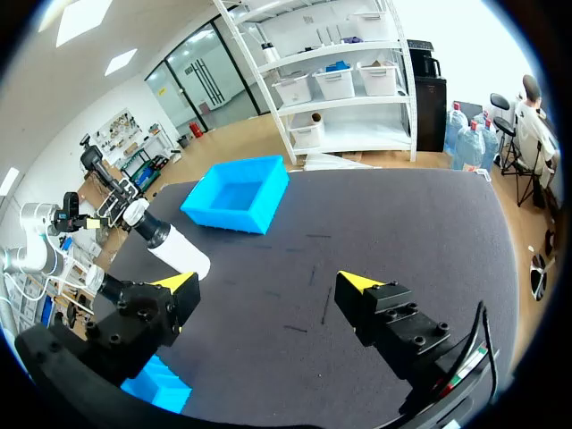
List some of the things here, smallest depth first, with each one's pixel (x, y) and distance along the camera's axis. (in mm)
1. blue plastic bin: [245, 195], 480 mm
2. white storage bin: [378, 80], 897 mm
3. white metal shelf: [361, 98], 1046 mm
4. white storage bin: [334, 84], 1047 mm
5. white storage bin: [294, 90], 1241 mm
6. white metal shelf: [351, 136], 1483 mm
7. white storage bin: [307, 133], 1483 mm

